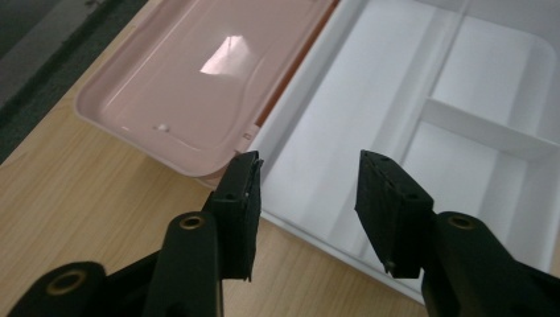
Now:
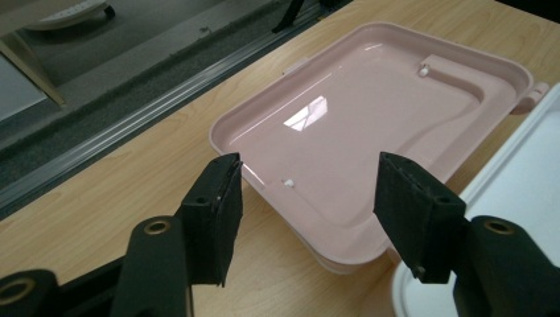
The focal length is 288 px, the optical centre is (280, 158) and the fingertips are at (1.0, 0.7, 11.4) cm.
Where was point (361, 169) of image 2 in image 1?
[226, 94]
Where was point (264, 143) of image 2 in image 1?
[137, 98]
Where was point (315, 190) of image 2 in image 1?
[188, 127]
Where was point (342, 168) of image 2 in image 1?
[210, 98]
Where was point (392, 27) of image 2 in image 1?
out of view
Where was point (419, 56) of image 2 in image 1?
out of view
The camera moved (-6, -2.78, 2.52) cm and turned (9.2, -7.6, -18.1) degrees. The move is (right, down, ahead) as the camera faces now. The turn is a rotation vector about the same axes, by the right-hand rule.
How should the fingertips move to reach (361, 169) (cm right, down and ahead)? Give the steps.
Same point in image 1: (226, 94)
Lens distortion: small
Corrected for the turn = (226, 94) rotated by (-9.2, 7.6, 18.1) degrees = (280, 134)
Parallax in x = 280 − 361 = -81 px
Pixels from centre = 280 − 280 = 0 px
Depth = (focal length × move right − pixels from centre × move ahead) / parallax = (288 × (-6) − 0 × 2.52) / (-81) = (-1728 − 0) / (-81) = -1728 / (-81) = 21.3 cm
Right of the camera = (x − centre x) × depth / focal length = (361 − 280) × 21.3 / 288 = 6.0 cm
Down from the camera = (y − centre y) × depth / focal length = (169 − 158) × 21.3 / 288 = 0.8 cm
From the fingertips = (right, down, depth) − fingertips = (6.0, 0.8, 21.3) − (1.0, 0.7, 11.4) = (5.0, 0.1, 9.9) cm
Between the fingers? no
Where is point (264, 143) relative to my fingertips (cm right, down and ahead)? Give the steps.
Same point in image 1: (137, 98)
Lens distortion: small
Corrected for the turn = (137, 98) rotated by (-9.2, 7.6, 18.1) degrees = (201, 114)
Parallax in x = 201 − 264 = -63 px
Pixels from centre = 201 − 280 = -79 px
Depth = (focal length × move right − pixels from centre × move ahead) / parallax = (288 × (-6) − (-79) × 2.52) / (-63) = (-1728 − (-199.08)) / (-63) = -1528.92 / (-63) = 24.3 cm
Right of the camera = (x − centre x) × depth / focal length = (264 − 280) × 24.3 / 288 = -1.4 cm
Down from the camera = (y − centre y) × depth / focal length = (143 − 158) × 24.3 / 288 = -1.3 cm
From the fingertips = (right, down, depth) − fingertips = (-1.4, -1.3, 24.3) − (1.0, 0.7, 11.4) = (-2.4, -2.0, 12.9) cm
Between the fingers? no
